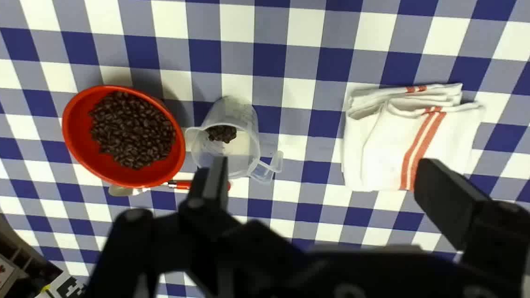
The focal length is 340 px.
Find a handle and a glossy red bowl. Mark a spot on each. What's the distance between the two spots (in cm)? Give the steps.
Handle: at (277, 162), depth ~ 51.2 cm
Glossy red bowl: at (79, 123), depth ~ 46.7 cm
Gap in the image plane ~ 27.9 cm
Depth gap = 51.2 - 46.7 = 4.5 cm
Total distance = sqrt(gap in the image plane**2 + depth gap**2) = sqrt(27.9**2 + 4.5**2) = 28.3 cm
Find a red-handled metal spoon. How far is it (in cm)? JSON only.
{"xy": [180, 185], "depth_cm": 55.2}
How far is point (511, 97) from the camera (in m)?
0.436
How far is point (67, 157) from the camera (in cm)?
54.1
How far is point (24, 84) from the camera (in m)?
0.473
